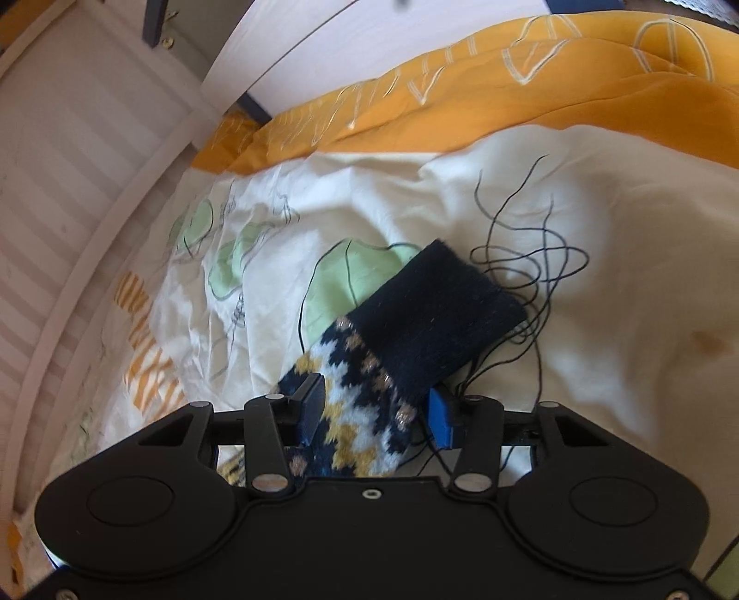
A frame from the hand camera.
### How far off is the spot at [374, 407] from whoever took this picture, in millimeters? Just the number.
148

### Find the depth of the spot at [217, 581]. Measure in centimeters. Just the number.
3

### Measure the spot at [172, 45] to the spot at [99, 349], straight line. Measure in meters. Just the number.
0.93

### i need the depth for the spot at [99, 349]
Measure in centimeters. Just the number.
81

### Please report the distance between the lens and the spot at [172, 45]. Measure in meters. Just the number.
0.65

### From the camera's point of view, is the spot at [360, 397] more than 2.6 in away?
yes

